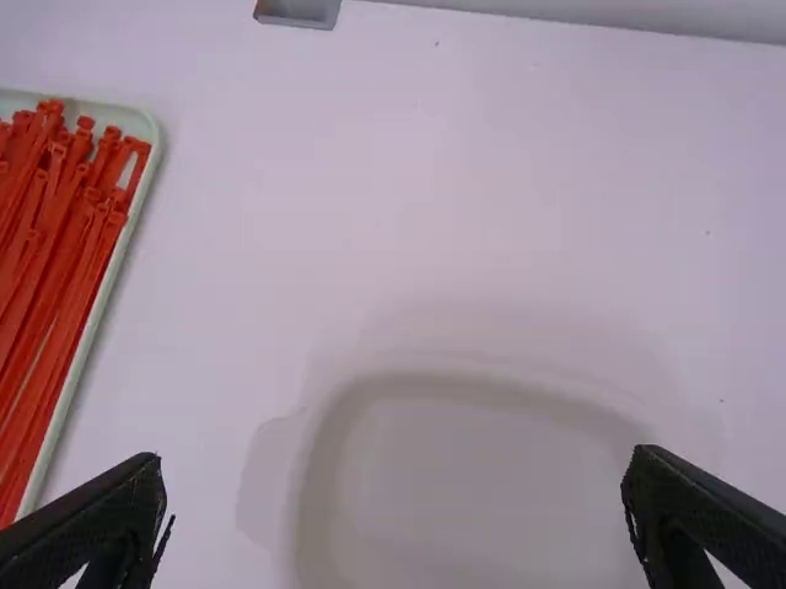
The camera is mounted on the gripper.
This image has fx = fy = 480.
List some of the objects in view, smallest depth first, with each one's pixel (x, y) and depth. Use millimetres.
red zip tie: [119, 199]; 315 mm
red zip tie: [92, 195]; 319 mm
red zip tie: [58, 151]; 322 mm
red zip tie: [81, 147]; 326 mm
red zip tie: [108, 142]; 330 mm
red zip tie: [143, 150]; 332 mm
red zip tie: [65, 138]; 333 mm
red zip tie: [5, 128]; 336 mm
red zip tie: [21, 120]; 338 mm
white plastic tray: [132, 120]; 340 mm

